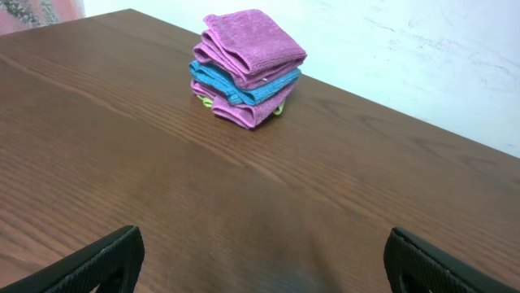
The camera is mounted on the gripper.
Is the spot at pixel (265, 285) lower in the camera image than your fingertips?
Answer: Yes.
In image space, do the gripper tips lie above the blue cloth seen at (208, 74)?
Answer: No.
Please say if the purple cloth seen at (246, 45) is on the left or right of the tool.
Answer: Aligning the TCP with the purple cloth seen at (246, 45) requires a shift to the left.
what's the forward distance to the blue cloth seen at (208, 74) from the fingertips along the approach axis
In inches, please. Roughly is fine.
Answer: The gripper's remaining advance to be level with the blue cloth seen at (208, 74) is 12 in.
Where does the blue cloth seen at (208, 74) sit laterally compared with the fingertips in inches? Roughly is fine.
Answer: I need to move sideways to line up with the blue cloth seen at (208, 74), and the move is 3 in left.
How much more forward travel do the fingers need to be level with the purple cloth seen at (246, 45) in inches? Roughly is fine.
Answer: Looking down the gripper's axis, the fingertips are behind the purple cloth seen at (246, 45) by 12 in.
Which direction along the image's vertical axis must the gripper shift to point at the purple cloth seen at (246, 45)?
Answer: As shown by the wrist cam, the gripper reaches the purple cloth seen at (246, 45) in aim by moving up.
